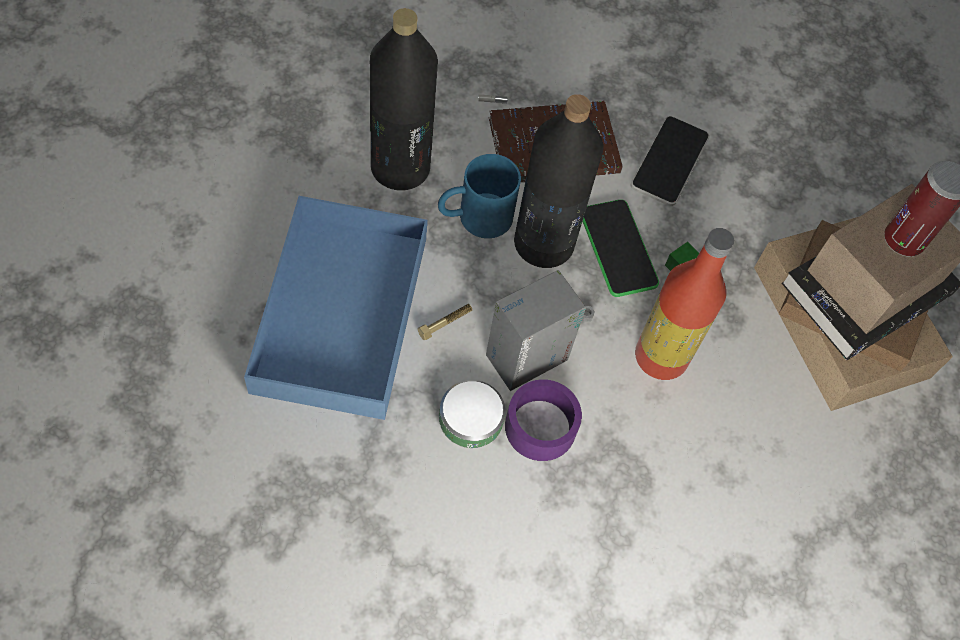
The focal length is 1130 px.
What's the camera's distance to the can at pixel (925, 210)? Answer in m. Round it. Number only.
1.3
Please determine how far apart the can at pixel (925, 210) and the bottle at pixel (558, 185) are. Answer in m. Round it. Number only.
0.4
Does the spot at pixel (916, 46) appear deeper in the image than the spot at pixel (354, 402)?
yes
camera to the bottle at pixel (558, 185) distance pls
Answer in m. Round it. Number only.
1.4
